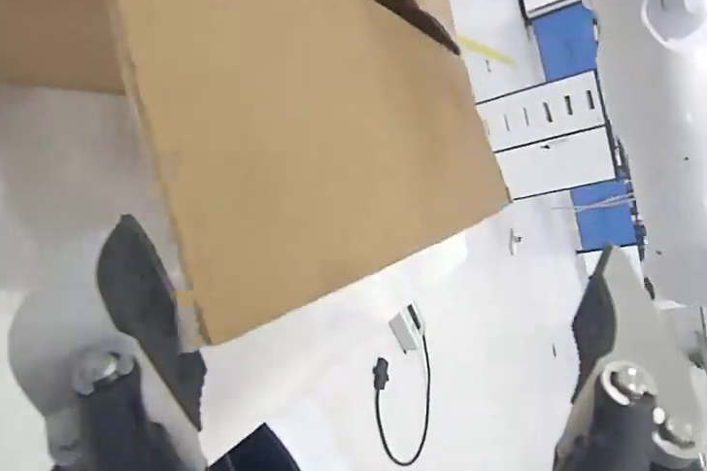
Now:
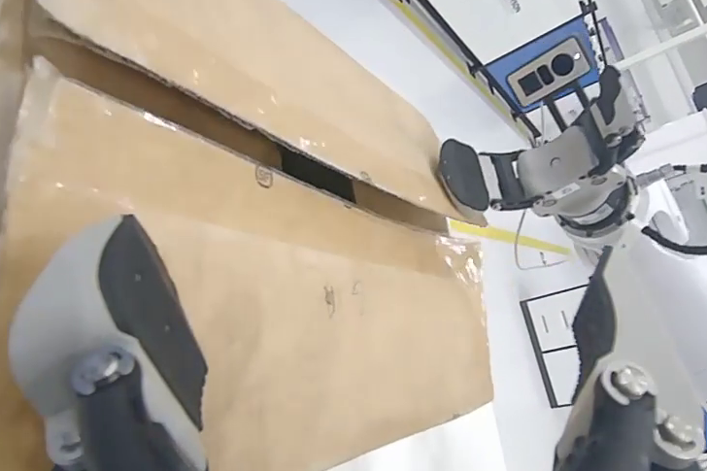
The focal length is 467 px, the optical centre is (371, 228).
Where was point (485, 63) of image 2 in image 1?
out of view
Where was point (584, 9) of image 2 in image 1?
out of view
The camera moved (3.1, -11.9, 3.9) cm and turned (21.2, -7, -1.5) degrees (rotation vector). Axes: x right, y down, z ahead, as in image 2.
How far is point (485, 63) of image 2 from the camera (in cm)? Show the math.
Same point in image 1: out of view, so can't triangulate
Estimated depth ≈ 418.8 cm
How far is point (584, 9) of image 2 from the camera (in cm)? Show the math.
Same point in image 1: out of view, so can't triangulate
Estimated depth ≈ 376.7 cm
